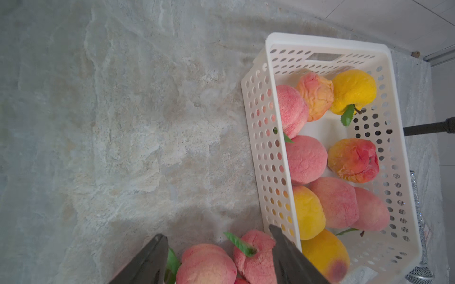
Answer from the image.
In this wrist-camera shot, is the orange peach located at (315, 88) to the right or the left of the white perforated basket located at (387, 250)?
left

Based on this photo, does the end effector appear left of the orange-yellow peach located at (353, 162)?
yes

Suppose the gripper extends 16 in forward. Do the fingertips end up beyond the point level with the orange peach located at (315, 88)?
yes

